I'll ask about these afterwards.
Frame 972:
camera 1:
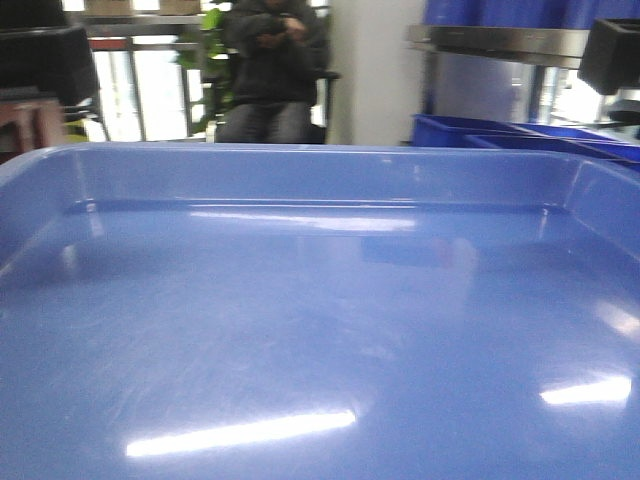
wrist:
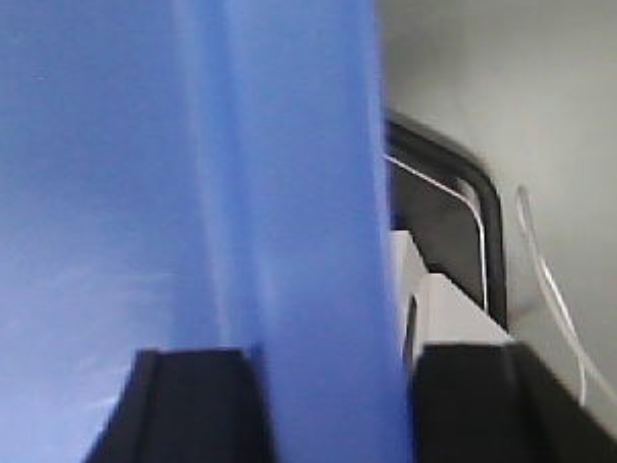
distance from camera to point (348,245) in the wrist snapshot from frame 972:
4.2 inches
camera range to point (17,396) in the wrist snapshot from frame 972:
5.9 inches
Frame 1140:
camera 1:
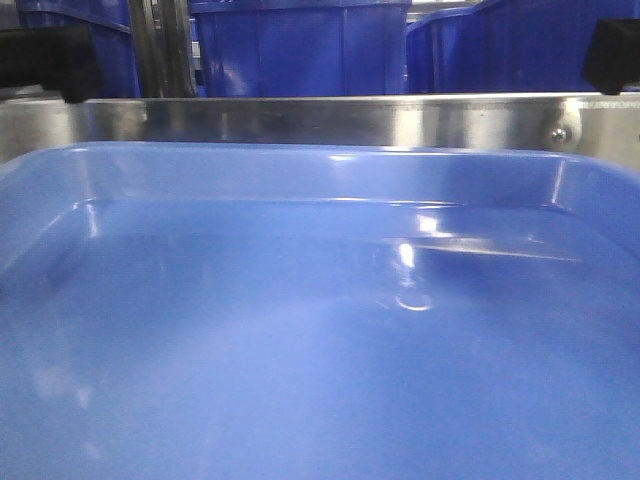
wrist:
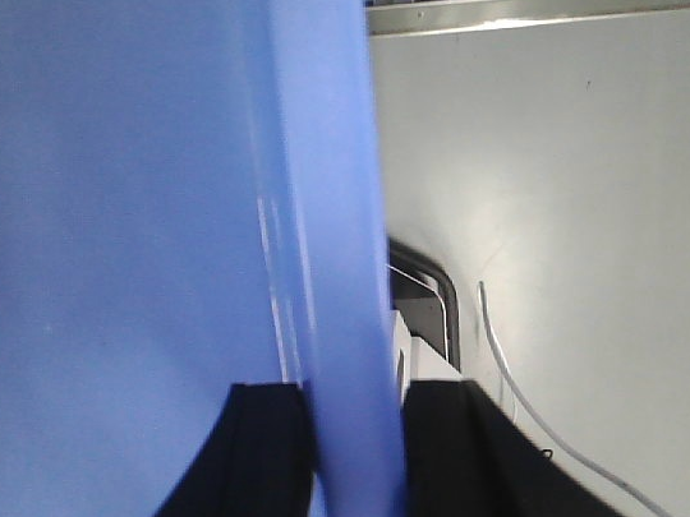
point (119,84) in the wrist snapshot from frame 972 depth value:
5.4 inches
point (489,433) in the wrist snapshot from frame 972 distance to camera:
3.9 inches
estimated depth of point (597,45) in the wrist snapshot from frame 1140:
38.3 inches
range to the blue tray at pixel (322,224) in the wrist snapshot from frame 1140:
4.1 inches
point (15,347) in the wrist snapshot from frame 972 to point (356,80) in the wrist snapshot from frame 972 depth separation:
1.8 inches
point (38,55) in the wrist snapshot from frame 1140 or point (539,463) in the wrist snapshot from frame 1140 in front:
point (539,463) in the wrist snapshot from frame 1140
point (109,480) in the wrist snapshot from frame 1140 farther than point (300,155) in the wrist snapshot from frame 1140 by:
3.7 inches
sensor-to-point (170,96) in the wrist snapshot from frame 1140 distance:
6.6 inches
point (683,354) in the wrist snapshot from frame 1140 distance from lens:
43.2 inches
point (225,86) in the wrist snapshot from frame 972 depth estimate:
6.3 inches
